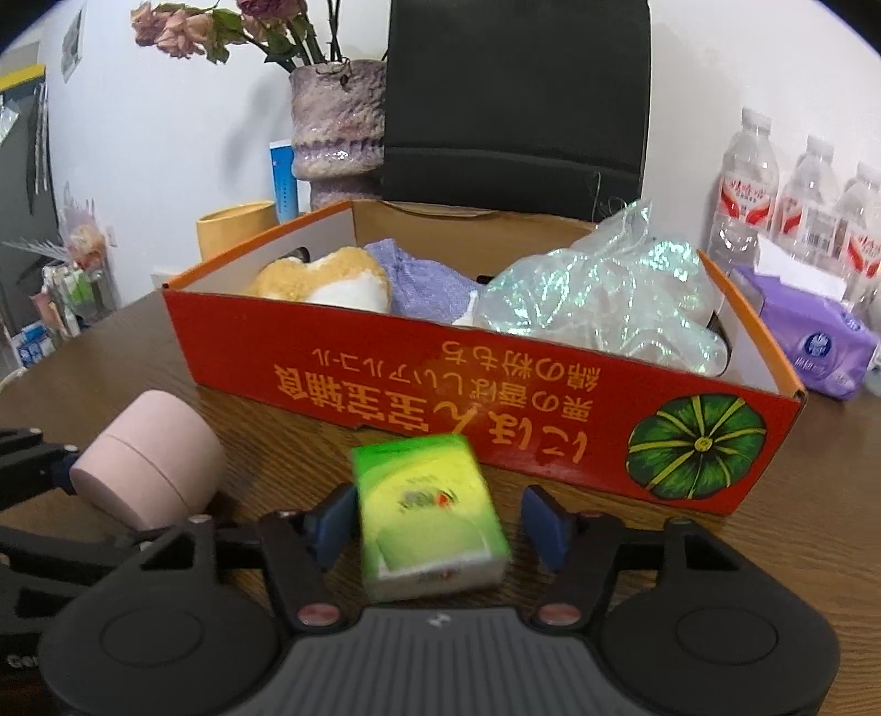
Is the yellow plush toy down or up from the box near x=433, y=535 as it appears in the image?
(1) up
(2) down
-> 1
Is the box near x=433, y=535 under 6.7 cm wide?
(1) No
(2) Yes
-> 2
Say whether the purple cloth near x=427, y=289 appears up or down from the box near x=433, y=535 in the image.
(1) up
(2) down
-> 1
Judging by depth from the camera, is the purple cloth near x=427, y=289 farther or closer than the box near x=433, y=535?
(1) closer
(2) farther
-> 2
